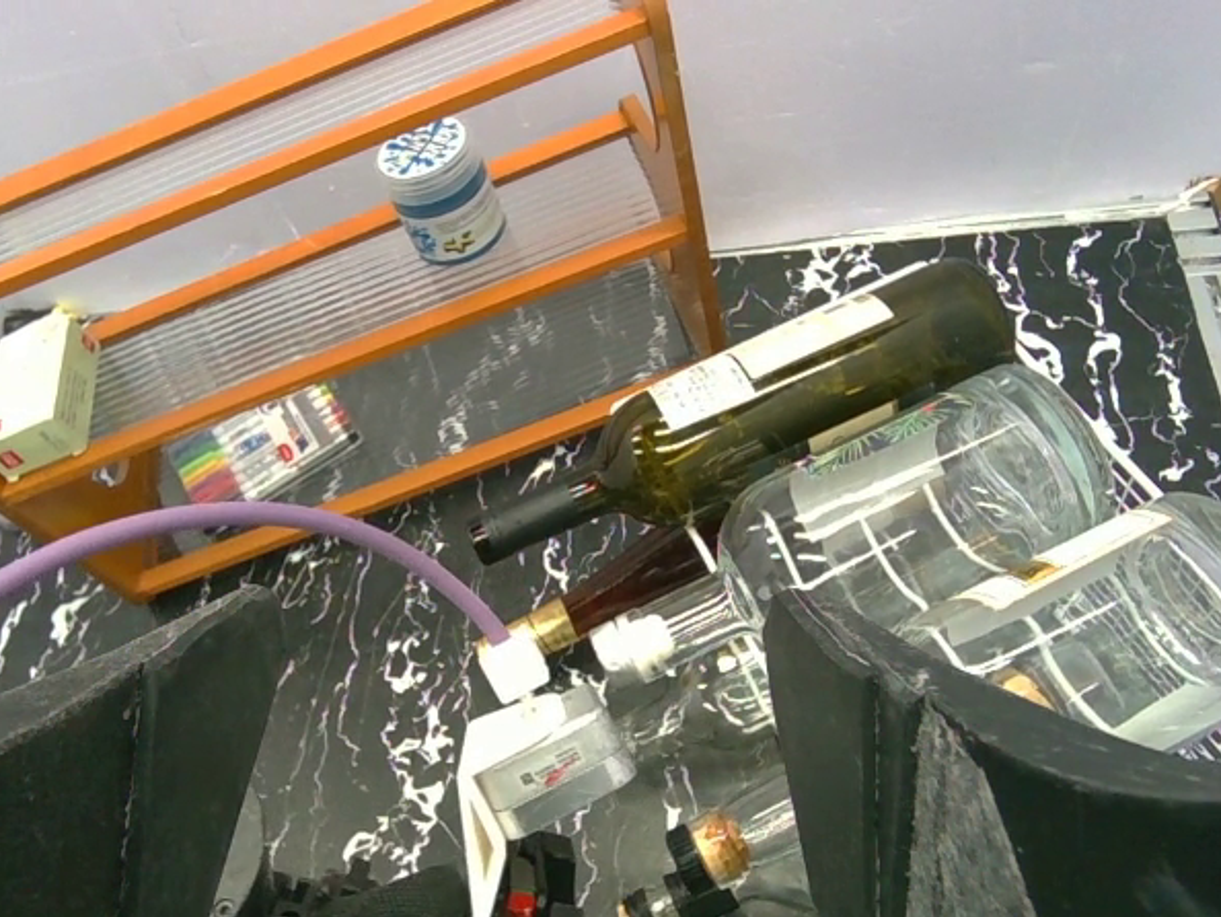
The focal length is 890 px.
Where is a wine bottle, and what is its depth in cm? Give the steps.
Pixel: (734, 416)
Edge pixels: (477, 552), (995, 293)
Apparent size = √((995 − 477)² + (552 − 293)²) = 579 px
Real size ≈ 28.8 cm
Depth = focal length × real size ÷ apparent size = 890 × 28.8 ÷ 579 = 44.3 cm
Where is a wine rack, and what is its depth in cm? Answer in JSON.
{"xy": [294, 319], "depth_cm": 61.0}
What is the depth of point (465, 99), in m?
0.44
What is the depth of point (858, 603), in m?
0.38
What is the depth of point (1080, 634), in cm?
33.8
